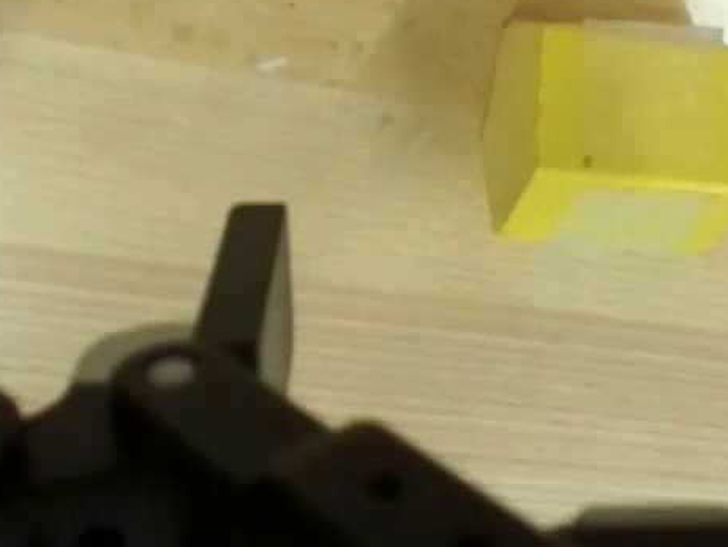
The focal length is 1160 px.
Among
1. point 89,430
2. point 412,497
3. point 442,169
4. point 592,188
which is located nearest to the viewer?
point 412,497

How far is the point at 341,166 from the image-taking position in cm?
24.0

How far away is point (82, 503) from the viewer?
4.48 inches

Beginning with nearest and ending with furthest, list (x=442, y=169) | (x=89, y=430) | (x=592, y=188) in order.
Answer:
(x=89, y=430) → (x=592, y=188) → (x=442, y=169)

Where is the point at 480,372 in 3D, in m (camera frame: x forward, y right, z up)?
(0.267, 0.027, -0.023)

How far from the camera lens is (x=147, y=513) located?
11.7cm

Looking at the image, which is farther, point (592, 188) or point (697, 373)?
point (697, 373)

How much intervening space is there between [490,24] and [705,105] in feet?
0.150

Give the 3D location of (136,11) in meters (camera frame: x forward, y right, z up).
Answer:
(0.222, -0.043, 0.050)

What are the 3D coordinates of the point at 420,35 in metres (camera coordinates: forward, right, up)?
(0.227, 0.011, 0.047)

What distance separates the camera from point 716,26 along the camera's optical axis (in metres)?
0.228

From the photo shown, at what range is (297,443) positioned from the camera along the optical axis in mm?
99

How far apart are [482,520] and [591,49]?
0.139m

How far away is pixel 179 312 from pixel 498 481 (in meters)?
0.089

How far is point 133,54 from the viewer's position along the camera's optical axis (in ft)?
0.742

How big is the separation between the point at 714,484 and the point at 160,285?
0.475 feet

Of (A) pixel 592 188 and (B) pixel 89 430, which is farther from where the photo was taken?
(A) pixel 592 188

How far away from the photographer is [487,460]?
280 mm

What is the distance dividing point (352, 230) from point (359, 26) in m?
0.045

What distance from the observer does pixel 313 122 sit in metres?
0.235

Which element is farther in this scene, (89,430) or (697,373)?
(697,373)

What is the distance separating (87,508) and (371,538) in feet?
0.130

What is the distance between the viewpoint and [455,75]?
232mm
